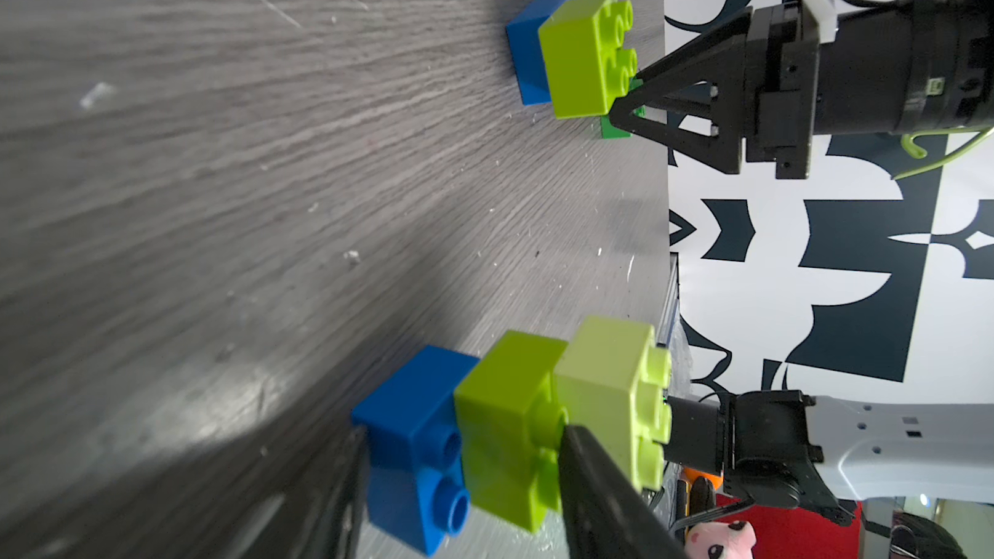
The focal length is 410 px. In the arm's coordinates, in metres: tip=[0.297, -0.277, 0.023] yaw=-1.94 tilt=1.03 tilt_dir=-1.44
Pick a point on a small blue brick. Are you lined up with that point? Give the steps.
Small blue brick: at (413, 458)
Spot straight below the gripper: (448, 454)
Error right in the image ≈ -0.016 m
Error up in the image ≈ 0.008 m
Image right, in the arm's axes = (cos(yaw), sin(yaw)) = (cos(-1.94), sin(-1.94)) = (-0.361, -0.933)
Image up, in the arm's axes = (-sin(yaw), cos(yaw)) = (0.933, -0.361)
Move = error right × image right + error up × image up = -0.016 × (-0.361, -0.933) + 0.008 × (0.933, -0.361) = (0.013, 0.012) m
Target = tip + move = (0.297, -0.277) + (0.013, 0.012) = (0.310, -0.265) m
Distance to move = √(0.013² + 0.012²) = 0.018 m
Lined up (within 0.02 m)? 0.018 < 0.02, so yes
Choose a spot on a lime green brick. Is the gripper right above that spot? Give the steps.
Lime green brick: at (495, 421)
Spot straight below the gripper: (448, 454)
Error right in the image ≈ -0.002 m
Error up in the image ≈ 0.012 m
Image right, in the arm's axes = (cos(yaw), sin(yaw)) = (cos(-1.94), sin(-1.94)) = (-0.361, -0.933)
Image up, in the arm's axes = (-sin(yaw), cos(yaw)) = (0.933, -0.361)
Move = error right × image right + error up × image up = -0.002 × (-0.361, -0.933) + 0.012 × (0.933, -0.361) = (0.012, -0.002) m
Target = tip + move = (0.297, -0.277) + (0.012, -0.002) = (0.309, -0.279) m
Distance to move = √(0.012² + (-0.002)²) = 0.012 m
Lined up (within 0.02 m)? 0.012 < 0.02, so yes
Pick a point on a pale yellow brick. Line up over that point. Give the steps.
Pale yellow brick: at (611, 394)
Spot straight below the gripper: (448, 454)
Error right in the image ≈ 0.013 m
Error up in the image ≈ 0.016 m
Image right, in the arm's axes = (cos(yaw), sin(yaw)) = (cos(-1.94), sin(-1.94)) = (-0.361, -0.933)
Image up, in the arm's axes = (-sin(yaw), cos(yaw)) = (0.933, -0.361)
Move = error right × image right + error up × image up = 0.013 × (-0.361, -0.933) + 0.016 × (0.933, -0.361) = (0.010, -0.018) m
Target = tip + move = (0.297, -0.277) + (0.010, -0.018) = (0.307, -0.295) m
Distance to move = √(0.010² + (-0.018)²) = 0.021 m
Already lined up (within 0.02 m)? 0.021 ≥ 0.02, so no
